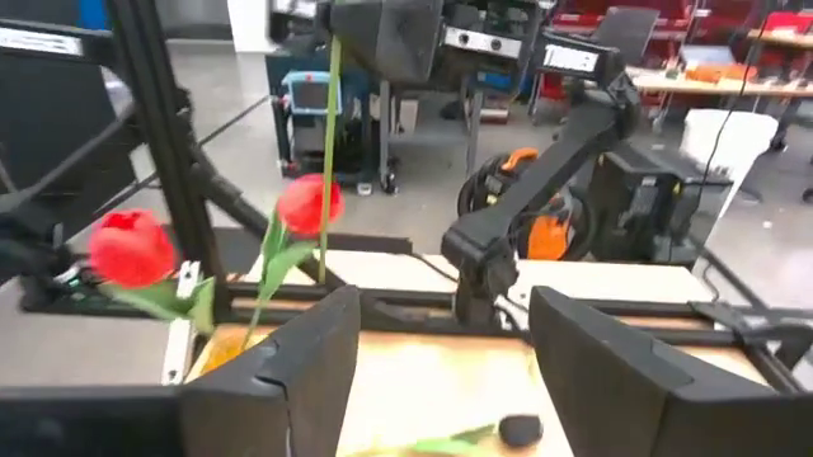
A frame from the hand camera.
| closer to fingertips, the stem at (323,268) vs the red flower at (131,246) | The red flower |
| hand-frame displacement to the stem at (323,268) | 119 mm left, 171 mm down, 372 mm forward |
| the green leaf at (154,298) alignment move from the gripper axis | 173 mm left, 76 mm down |
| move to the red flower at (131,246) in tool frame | 152 mm left, 25 mm down, 95 mm forward |
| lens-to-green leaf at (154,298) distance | 260 mm |
